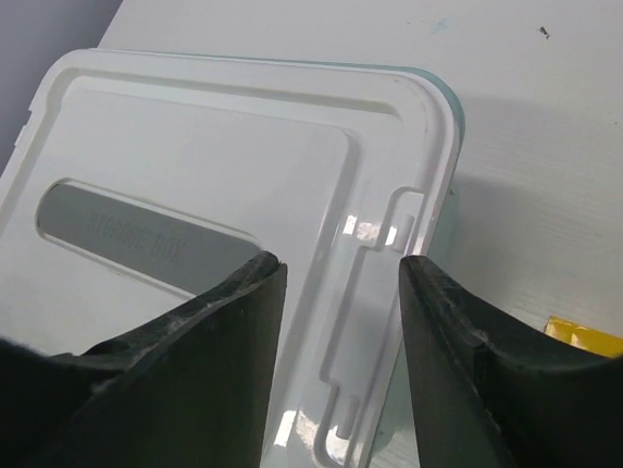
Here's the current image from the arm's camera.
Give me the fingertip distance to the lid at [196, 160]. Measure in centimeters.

~13.4 centimeters

